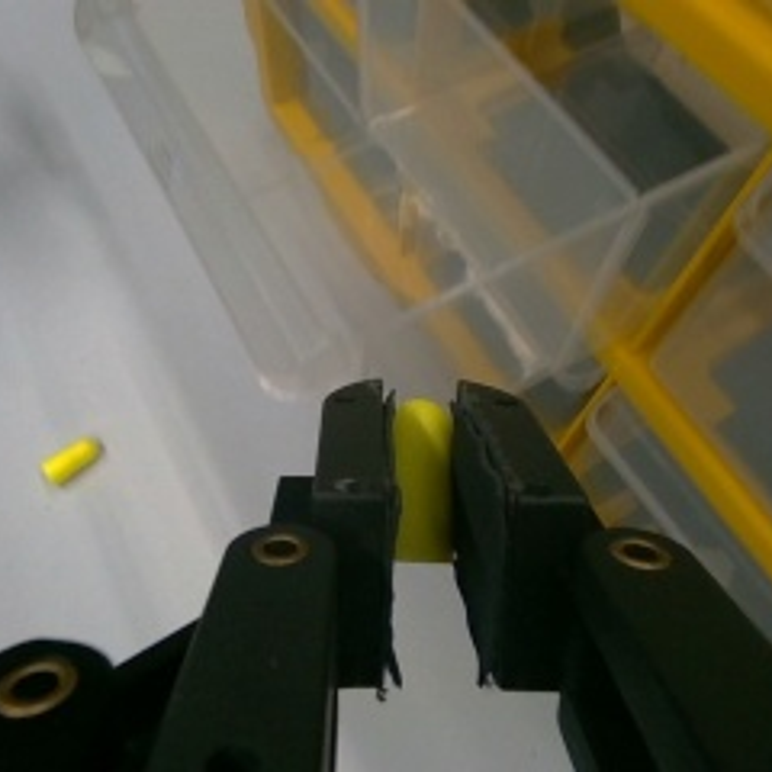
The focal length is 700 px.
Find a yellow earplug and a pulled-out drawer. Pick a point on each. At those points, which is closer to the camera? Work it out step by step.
Yellow earplug: at (419, 477), depth ≈ 9.1 cm
Pulled-out drawer: at (313, 207), depth ≈ 38.1 cm
Compare the depths: 9.1 < 38.1
Closer to the camera: yellow earplug
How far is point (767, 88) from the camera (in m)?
0.126
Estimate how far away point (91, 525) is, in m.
0.307
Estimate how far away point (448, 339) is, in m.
0.139
